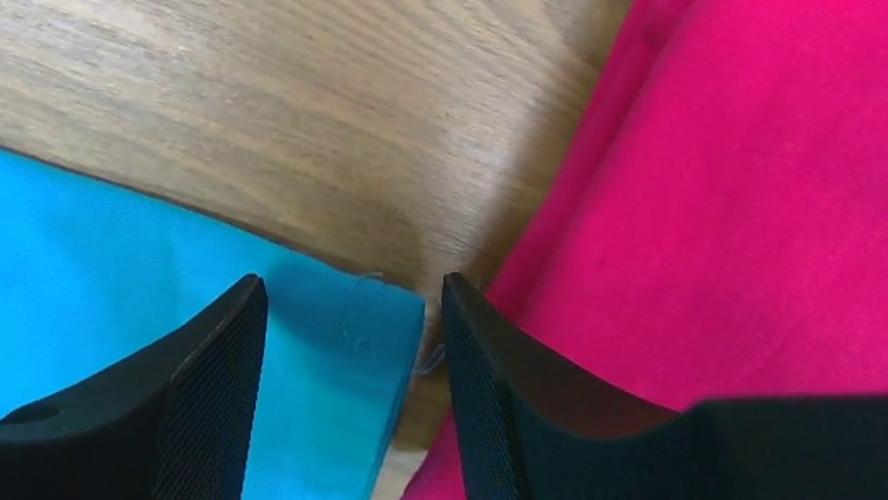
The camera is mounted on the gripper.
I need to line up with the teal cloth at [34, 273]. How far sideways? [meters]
left: 0.081
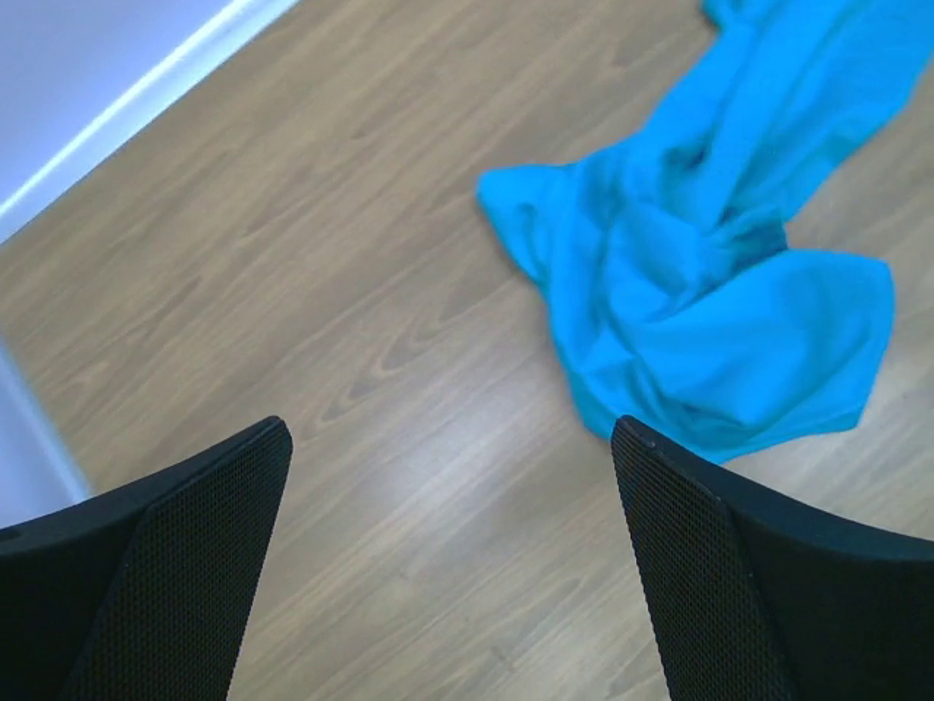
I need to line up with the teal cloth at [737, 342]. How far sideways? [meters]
right: 0.177
